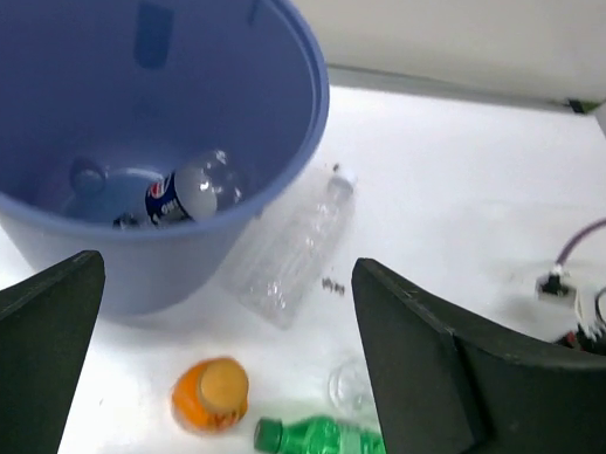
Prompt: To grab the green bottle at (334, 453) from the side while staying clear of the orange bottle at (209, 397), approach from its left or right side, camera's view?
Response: Right

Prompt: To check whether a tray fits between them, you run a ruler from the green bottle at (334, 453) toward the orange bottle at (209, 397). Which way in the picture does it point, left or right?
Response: Left

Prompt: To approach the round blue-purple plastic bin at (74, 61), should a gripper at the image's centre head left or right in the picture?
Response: Left

